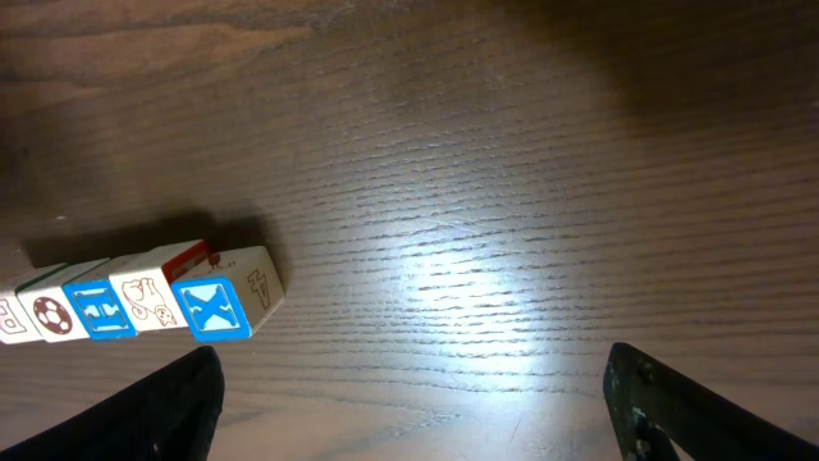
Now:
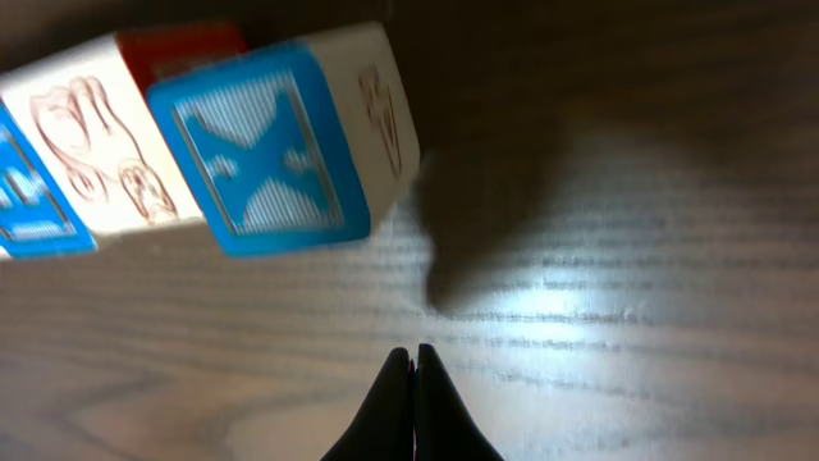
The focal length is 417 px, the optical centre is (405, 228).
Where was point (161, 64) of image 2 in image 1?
[175, 269]
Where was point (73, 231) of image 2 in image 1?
[127, 329]
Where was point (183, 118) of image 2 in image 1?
[183, 293]
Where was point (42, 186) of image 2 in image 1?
[117, 311]
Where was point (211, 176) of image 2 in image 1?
[192, 312]
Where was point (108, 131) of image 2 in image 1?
[152, 294]
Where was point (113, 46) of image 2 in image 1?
[158, 266]
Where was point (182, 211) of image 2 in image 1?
[179, 323]
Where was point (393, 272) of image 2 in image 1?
[278, 345]
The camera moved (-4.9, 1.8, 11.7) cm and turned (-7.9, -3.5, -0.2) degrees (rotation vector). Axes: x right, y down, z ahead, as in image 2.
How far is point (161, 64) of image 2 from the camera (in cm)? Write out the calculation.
Same point in image 1: (175, 269)
Lens distortion: small
With the camera's turn undone = (175, 269) rotated by (7.9, 3.5, 0.2) degrees = (208, 210)
Disparity in y = 210 − 64 = 146 px
Pixels from centre = 210 − 228 = -18 px
Depth = (focal length × move down − pixels from centre × move ahead) ÷ disparity = (417 × 1.8 − (-18) × 11.7) ÷ 146 = (750.6 − (-210.6)) ÷ 146 = 961.2 ÷ 146 = 6.6 cm
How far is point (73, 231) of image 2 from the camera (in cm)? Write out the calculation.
Same point in image 1: (127, 329)
Lens distortion: small
With the camera's turn undone = (127, 329) rotated by (7.9, 3.5, 0.2) degrees = (168, 266)
Disparity in x = 168 − 73 = 95 px
Pixels from centre = 168 − 405 = -237 px
Depth = (focal length × move right − pixels from centre × move ahead) ÷ disparity = (417 × (-4.9) − (-237) × 11.7) ÷ 95 = (-2043.3 − (-2772.9)) ÷ 95 = 729.6 ÷ 95 = 7.7 cm
